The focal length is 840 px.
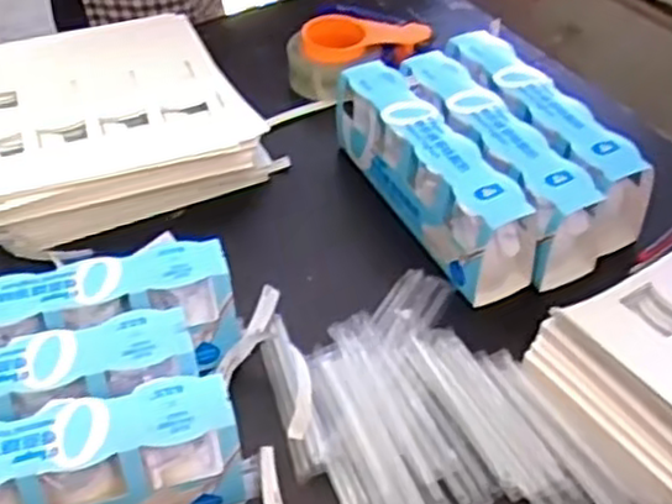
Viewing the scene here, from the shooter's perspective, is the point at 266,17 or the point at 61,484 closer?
the point at 61,484

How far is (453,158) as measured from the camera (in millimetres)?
749

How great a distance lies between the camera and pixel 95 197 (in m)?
0.788

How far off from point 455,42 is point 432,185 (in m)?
0.214

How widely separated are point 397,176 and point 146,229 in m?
0.251

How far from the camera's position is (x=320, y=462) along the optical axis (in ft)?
2.053

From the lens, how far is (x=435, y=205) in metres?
0.755

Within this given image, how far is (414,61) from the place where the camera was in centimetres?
86.6

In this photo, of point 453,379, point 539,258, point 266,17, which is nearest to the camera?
point 453,379

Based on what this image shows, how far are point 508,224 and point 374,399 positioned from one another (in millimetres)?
188

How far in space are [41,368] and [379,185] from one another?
1.281 ft

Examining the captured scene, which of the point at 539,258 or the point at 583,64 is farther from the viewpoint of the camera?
the point at 583,64

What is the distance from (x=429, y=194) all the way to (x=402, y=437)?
9.08 inches

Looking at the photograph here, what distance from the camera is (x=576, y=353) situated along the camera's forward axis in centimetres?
66.6

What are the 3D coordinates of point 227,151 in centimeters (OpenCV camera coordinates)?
(-10.6, -9.9, 82.1)

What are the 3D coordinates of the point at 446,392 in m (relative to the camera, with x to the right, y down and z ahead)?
(0.088, 0.112, 0.672)

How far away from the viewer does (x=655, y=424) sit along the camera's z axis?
0.620 m

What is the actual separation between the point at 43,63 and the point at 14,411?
49.7cm

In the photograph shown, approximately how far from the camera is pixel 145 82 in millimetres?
908

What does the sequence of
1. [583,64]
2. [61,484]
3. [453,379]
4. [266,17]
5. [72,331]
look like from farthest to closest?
[583,64] > [266,17] > [453,379] > [72,331] > [61,484]

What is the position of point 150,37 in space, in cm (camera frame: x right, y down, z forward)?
(-22.0, -25.3, 98.6)

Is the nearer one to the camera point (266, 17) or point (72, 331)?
point (72, 331)

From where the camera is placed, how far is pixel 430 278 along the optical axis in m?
0.771
